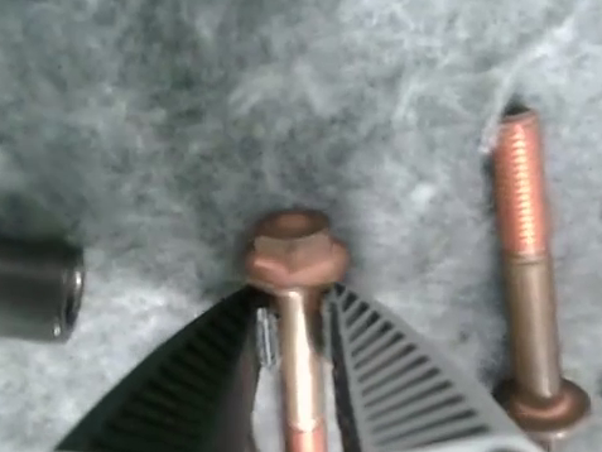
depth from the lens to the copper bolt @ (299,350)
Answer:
It's 0.118 m away.
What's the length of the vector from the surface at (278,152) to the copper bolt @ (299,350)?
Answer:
Estimated: 0.041 m.
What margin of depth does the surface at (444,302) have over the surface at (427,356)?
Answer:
Approximately 0.026 m.
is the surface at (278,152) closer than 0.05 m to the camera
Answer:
No.
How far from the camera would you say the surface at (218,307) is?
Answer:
About 0.114 m from the camera.
